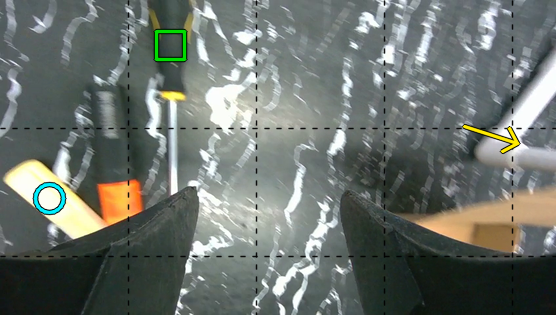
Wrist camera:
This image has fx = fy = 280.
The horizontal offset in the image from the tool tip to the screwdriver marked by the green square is 2.9 inches to the left.
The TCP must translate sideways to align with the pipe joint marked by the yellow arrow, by 11.6 inches to the right.
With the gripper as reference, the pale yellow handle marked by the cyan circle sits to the left.
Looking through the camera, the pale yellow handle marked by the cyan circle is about 7.7 inches away.
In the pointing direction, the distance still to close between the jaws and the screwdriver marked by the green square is 4.5 inches.
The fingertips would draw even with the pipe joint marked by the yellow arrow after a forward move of 5.8 inches.
